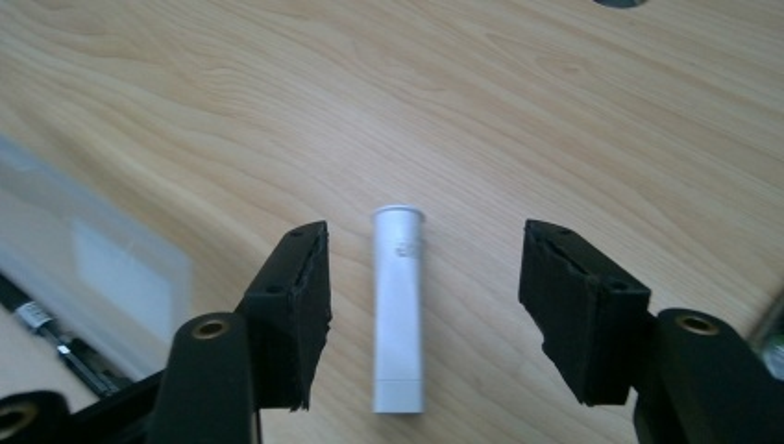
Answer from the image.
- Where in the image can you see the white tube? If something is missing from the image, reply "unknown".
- [398, 320]
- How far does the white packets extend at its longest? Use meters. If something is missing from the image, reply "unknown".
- unknown
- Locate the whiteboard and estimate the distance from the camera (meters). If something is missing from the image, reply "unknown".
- unknown
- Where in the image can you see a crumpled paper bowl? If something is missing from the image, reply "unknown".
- unknown
